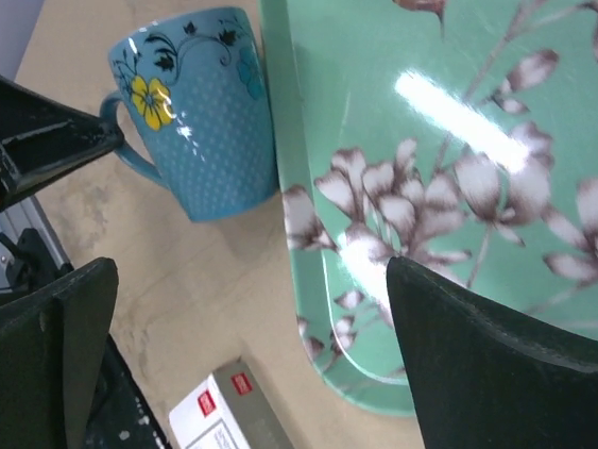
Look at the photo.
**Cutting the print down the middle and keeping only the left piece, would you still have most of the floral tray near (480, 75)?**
No

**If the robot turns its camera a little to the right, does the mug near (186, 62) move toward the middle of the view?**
No

